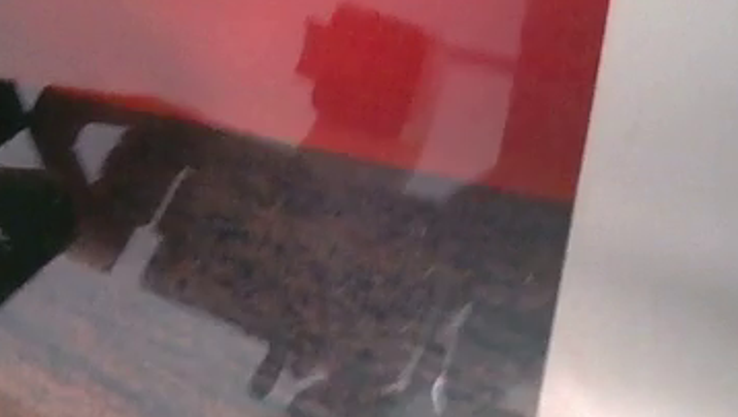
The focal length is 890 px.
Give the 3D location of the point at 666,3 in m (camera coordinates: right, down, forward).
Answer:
(0.046, -0.032, 0.139)

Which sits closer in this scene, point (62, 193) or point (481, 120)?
point (481, 120)

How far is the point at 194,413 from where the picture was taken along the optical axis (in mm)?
219

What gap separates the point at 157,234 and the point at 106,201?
0.026 meters

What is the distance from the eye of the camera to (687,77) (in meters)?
0.136

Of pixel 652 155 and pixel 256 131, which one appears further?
pixel 256 131

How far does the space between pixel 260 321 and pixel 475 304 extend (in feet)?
0.199

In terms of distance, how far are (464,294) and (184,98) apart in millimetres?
96

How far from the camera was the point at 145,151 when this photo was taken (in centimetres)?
23.3

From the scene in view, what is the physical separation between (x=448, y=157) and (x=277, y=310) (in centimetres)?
5.7

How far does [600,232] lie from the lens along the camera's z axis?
0.145 metres

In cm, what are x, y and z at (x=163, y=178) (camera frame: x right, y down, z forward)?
(-5.1, -0.7, 22.7)

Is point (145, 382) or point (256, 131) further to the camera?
point (145, 382)

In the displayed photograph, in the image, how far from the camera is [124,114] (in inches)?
9.44

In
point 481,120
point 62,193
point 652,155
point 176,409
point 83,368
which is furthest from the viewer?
point 83,368

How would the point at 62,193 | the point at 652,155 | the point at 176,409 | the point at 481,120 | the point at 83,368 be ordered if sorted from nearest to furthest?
the point at 652,155, the point at 481,120, the point at 62,193, the point at 176,409, the point at 83,368

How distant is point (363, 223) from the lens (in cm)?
18.1

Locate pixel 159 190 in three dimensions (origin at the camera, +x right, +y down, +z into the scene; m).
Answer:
(-0.053, -0.004, 0.229)

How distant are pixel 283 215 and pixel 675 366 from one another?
9.4 cm

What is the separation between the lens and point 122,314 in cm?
24.1

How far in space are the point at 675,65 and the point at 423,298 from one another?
63 mm

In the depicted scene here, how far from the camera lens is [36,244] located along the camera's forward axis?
0.184 metres

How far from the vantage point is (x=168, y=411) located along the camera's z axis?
22.7cm
